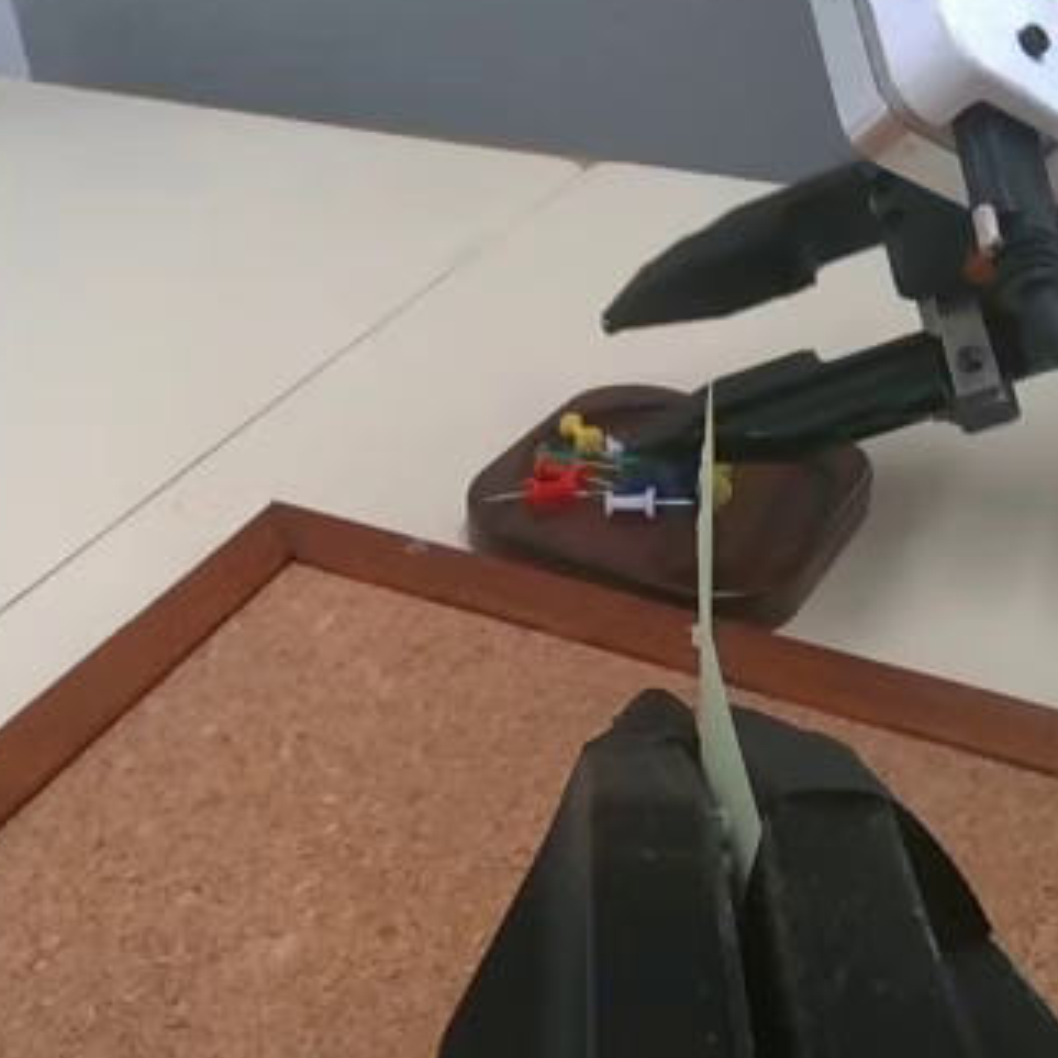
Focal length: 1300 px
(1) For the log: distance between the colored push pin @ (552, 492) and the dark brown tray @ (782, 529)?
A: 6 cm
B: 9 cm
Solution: A
